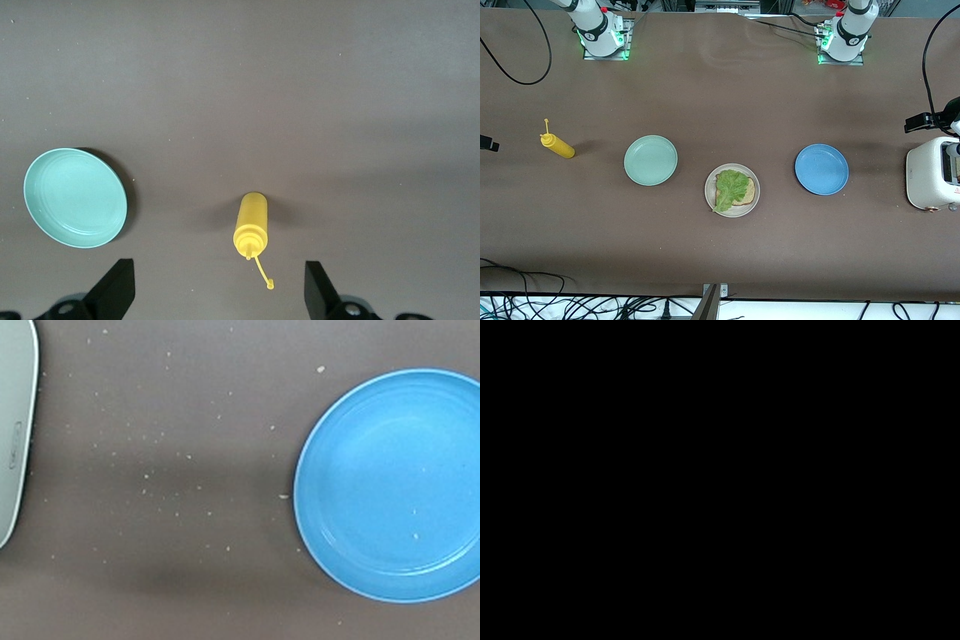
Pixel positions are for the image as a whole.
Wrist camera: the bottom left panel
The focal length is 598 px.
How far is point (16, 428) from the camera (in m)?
0.460
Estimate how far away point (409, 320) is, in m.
0.477
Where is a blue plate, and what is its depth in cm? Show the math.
Location: (412, 483)
Endpoints: (413, 369), (413, 602)
Size in the image = 602 - 369 = 233 px
Physical size ≈ 19.8 cm
Distance from the camera = focal length * physical size / size in the image = 598 * 19.8 / 233 = 50.8 cm
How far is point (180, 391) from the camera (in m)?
0.495
